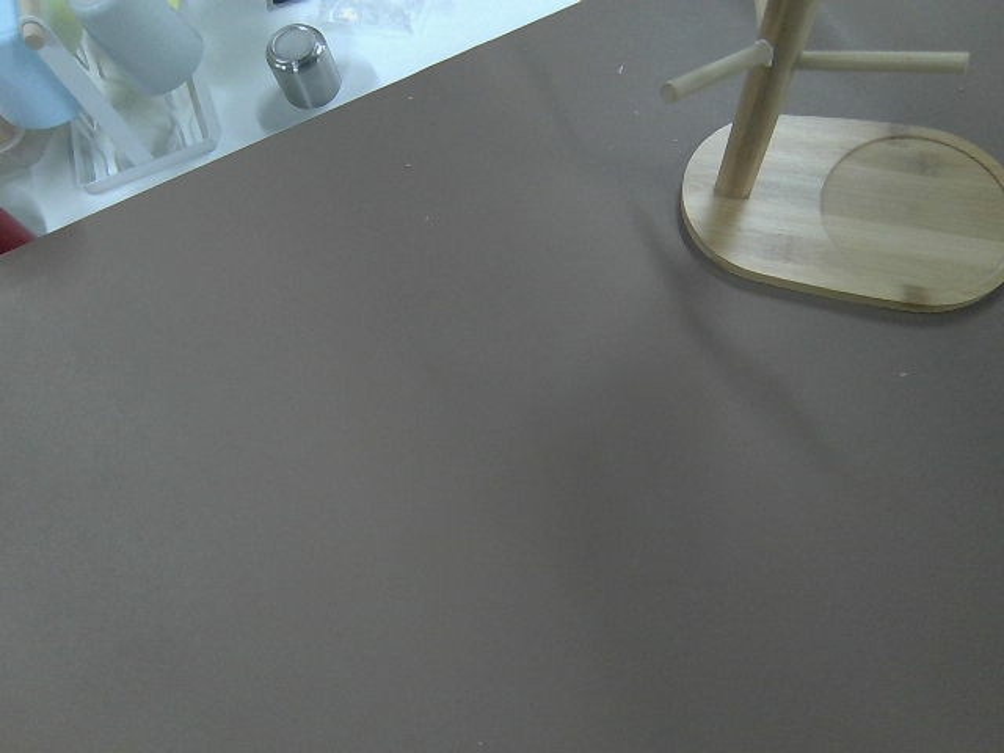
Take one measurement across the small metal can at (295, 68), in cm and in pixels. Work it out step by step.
Physical size ≈ 5.7 cm
Opposite edges: (276, 77), (329, 55)
Size in pixels = √((329 − 276)² + (77 − 55)²) = 57 px
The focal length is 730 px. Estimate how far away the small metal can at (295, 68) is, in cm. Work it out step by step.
Distance from the camera = focal length × physical size ÷ size in pixels = 730 × 5.7 ÷ 57 = 73.0 cm
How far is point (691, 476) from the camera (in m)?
0.437
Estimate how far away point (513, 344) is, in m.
0.479
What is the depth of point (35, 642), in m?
0.440
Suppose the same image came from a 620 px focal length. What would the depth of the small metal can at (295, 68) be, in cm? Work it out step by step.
Distance from the camera = focal length × physical size ÷ size in pixels = 620 × 5.7 ÷ 57 = 62.0 cm
